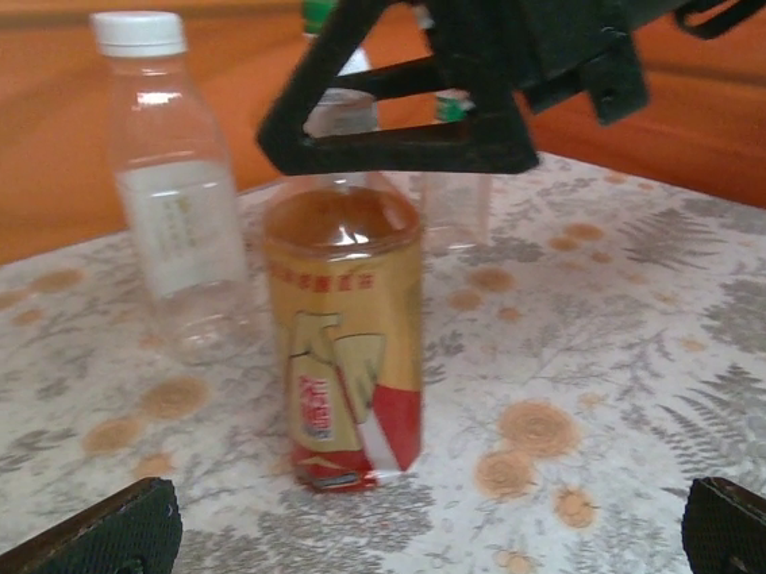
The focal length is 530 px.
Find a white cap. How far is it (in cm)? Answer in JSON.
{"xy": [127, 34], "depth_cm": 24.6}
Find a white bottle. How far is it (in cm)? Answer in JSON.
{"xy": [169, 155], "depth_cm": 27.8}
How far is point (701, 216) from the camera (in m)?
0.57
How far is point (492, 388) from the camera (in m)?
0.34
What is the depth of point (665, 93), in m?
0.66
